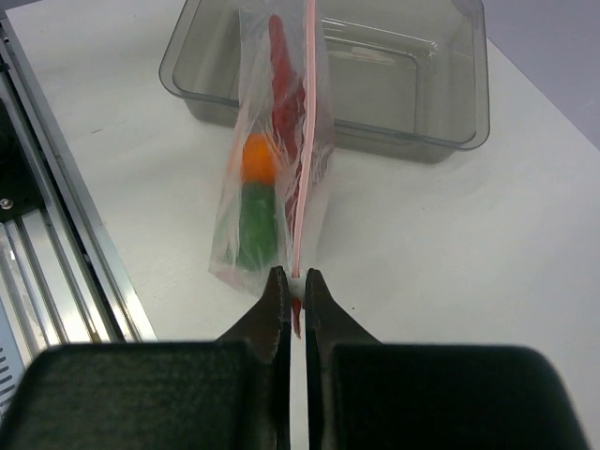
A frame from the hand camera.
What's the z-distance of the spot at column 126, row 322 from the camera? 42.3 cm.
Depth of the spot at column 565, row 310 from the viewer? 47.6 cm.
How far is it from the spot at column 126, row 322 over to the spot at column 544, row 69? 72.8 cm.
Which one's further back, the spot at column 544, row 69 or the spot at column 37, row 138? The spot at column 544, row 69.
